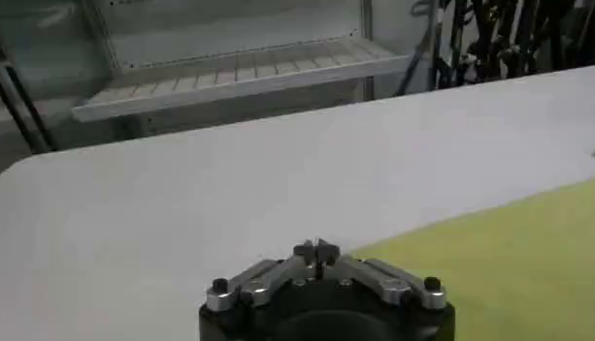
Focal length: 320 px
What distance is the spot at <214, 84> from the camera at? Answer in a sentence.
The spot at <214, 84> appears at a camera distance of 84.6cm.

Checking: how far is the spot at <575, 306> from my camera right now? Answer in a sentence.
Seen from the camera, the spot at <575, 306> lies at a depth of 17.3cm.

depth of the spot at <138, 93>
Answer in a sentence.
The range from the camera to the spot at <138, 93> is 88.0cm.

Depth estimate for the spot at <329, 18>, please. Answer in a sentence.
The spot at <329, 18> is at a depth of 114.2cm.

